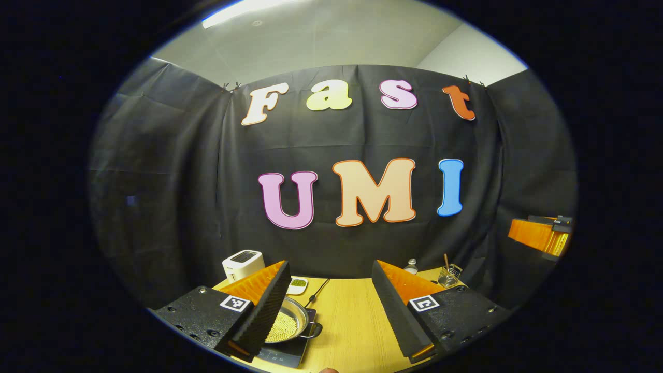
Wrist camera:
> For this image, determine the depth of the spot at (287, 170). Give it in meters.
It's about 0.736 m away.
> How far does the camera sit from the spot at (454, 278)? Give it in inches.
It's 17.6 in away.
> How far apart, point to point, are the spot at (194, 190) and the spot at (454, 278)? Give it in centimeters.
Somewhere around 132.5 cm.
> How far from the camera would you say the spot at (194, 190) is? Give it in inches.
Depth: 25.9 in.
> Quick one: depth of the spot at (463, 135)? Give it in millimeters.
Roughly 589 mm.
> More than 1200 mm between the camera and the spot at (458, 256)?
No
